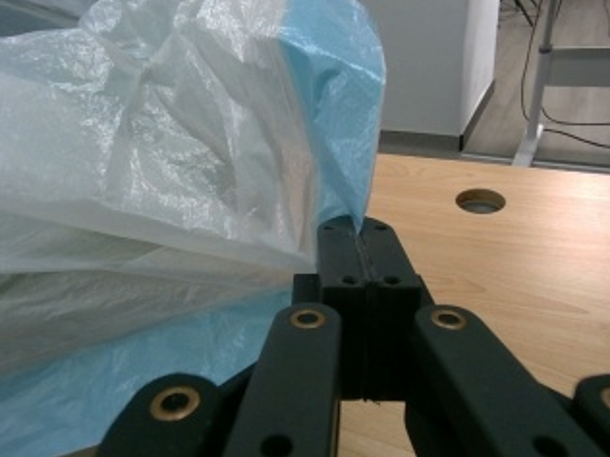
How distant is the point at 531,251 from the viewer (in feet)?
1.185

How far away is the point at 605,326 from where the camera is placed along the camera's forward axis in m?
0.287

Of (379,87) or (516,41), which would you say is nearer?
(379,87)

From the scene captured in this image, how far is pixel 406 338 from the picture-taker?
0.265ft

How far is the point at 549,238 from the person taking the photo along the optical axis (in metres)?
0.371

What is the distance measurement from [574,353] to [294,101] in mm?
261

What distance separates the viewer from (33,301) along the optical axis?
0.421 feet

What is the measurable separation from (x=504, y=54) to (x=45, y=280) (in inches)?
128.21

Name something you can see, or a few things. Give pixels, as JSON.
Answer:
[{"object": "bag", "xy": [103, 170]}]

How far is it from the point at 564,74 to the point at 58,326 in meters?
1.897

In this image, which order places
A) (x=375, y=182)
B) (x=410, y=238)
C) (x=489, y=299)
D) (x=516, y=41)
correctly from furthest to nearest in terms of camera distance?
(x=516, y=41) → (x=375, y=182) → (x=410, y=238) → (x=489, y=299)

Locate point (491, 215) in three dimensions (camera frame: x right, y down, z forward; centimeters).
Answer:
(18.6, -1.4, 41.3)

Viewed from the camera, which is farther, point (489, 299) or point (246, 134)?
point (489, 299)

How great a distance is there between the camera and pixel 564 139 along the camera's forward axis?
175.6 centimetres

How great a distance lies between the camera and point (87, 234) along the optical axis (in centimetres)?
12.9

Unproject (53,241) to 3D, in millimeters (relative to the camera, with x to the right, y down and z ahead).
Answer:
(-76, 4, 128)

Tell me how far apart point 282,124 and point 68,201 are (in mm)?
69

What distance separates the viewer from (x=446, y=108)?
1775 mm
